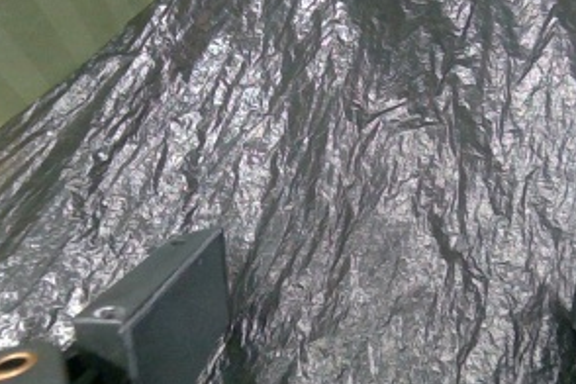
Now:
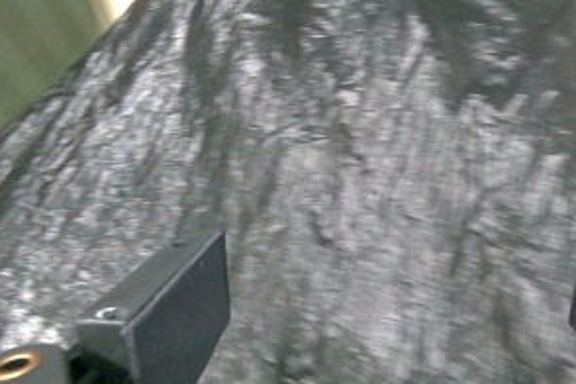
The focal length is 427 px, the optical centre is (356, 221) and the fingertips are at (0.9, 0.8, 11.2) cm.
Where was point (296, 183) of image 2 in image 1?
[407, 177]
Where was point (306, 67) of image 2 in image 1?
[411, 37]
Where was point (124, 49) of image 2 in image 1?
[193, 5]
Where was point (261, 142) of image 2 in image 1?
[361, 124]
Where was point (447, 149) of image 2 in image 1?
out of view
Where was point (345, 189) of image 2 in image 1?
[469, 187]
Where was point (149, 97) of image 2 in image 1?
[222, 65]
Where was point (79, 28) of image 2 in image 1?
out of view
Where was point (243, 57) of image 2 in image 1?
[335, 21]
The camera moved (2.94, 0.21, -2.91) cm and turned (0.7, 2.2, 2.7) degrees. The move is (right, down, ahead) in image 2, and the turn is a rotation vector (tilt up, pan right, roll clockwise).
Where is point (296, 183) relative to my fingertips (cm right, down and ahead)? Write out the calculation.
Same point in image 1: (407, 177)
Lens distortion: small
Corrected for the turn = (407, 177) rotated by (-0.7, -2.2, -2.7) degrees = (388, 180)
Shift in x = 388 - 296 = 92 px
Pixels from centre = 388 - 356 = 32 px
Depth = (focal length * move right - pixels from centre * move ahead) / shift = (427 * 2.94 - 32 * (-2.91)) / 92 = (1255.38 - (-93.12)) / 92 = 1348.5 / 92 = 14.7 cm
Right of the camera = (x - centre x) * depth / focal length = (296 - 356) * 14.7 / 427 = -2.1 cm
Down from the camera = (y - centre y) * depth / focal length = (183 - 221) * 14.7 / 427 = -1.3 cm
Offset = (right, down, depth) - fingertips = (-2.1, -1.3, 14.7) - (0.9, 0.8, 11.2) = (-3.0, -2.1, 3.5) cm
Would the fingertips close on that exact spot? no
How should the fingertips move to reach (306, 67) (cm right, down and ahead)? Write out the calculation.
Same point in image 1: (411, 37)
Lens distortion: small
Corrected for the turn = (411, 37) rotated by (-0.7, -2.2, -2.7) degrees = (386, 42)
Shift in x = 386 - 306 = 80 px
Pixels from centre = 386 - 356 = 30 px
Depth = (focal length * move right - pixels from centre * move ahead) / shift = (427 * 2.94 - 30 * (-2.91)) / 80 = (1255.38 - (-87.3)) / 80 = 1342.68 / 80 = 16.8 cm
Right of the camera = (x - centre x) * depth / focal length = (306 - 356) * 16.8 / 427 = -2.0 cm
Down from the camera = (y - centre y) * depth / focal length = (67 - 221) * 16.8 / 427 = -6.1 cm
Offset = (right, down, depth) - fingertips = (-2.0, -6.1, 16.8) - (0.9, 0.8, 11.2) = (-2.9, -6.9, 5.6) cm
Would the fingertips close on that exact spot? no
